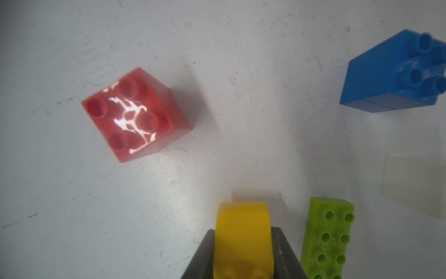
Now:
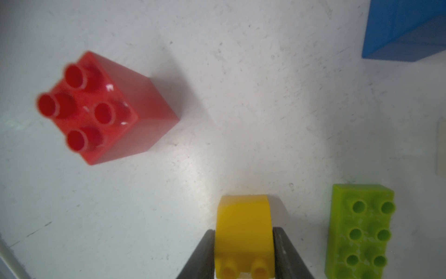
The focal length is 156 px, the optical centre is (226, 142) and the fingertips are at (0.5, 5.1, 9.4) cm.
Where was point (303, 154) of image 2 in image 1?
[291, 170]
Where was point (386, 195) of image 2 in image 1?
[349, 208]
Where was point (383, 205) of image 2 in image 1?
[346, 215]
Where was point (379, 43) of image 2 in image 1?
[352, 98]
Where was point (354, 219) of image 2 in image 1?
[326, 225]
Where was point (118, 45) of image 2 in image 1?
[144, 55]
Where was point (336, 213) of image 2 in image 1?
[312, 220]
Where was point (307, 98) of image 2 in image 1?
[299, 126]
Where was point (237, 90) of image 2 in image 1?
[246, 111]
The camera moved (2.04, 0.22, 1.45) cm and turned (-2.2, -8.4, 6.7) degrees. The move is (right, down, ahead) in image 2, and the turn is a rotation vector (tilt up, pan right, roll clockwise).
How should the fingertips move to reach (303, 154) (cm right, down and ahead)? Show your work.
Same point in image 1: (291, 170)
Lens distortion: small
Without the rotation = (291, 170) rotated by (2.2, 8.4, -6.7) degrees = (322, 156)
Shift in x = 322 - 303 = 19 px
Pixels from centre = 322 - 226 = 96 px
Depth = (focal length * move right - pixels from centre * move ahead) / shift = (156 * 2.04 - 96 * 1.45) / 19 = (318.24 - 139.2) / 19 = 179.04 / 19 = 9.4 cm
Right of the camera = (x - centre x) * depth / focal length = (303 - 226) * 9.4 / 156 = 4.6 cm
Down from the camera = (y - centre y) * depth / focal length = (154 - 142) * 9.4 / 156 = 0.7 cm
Offset = (right, down, depth) - fingertips = (4.6, 0.7, 9.4) - (0.5, 5.1, 9.4) = (4.1, -4.4, 0.0) cm
Between the fingers? no
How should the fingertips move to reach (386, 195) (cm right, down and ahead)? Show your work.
Same point in image 1: (349, 208)
Lens distortion: small, but non-square pixels can throw off triangulation
Depth by eye ~ 8.6 cm
Right of the camera ~ 8.8 cm
Down from the camera ~ 2.7 cm
Offset = (right, down, depth) - fingertips = (8.8, 2.7, 8.6) - (0.5, 5.1, 9.4) = (8.3, -2.4, -0.8) cm
Between the fingers? no
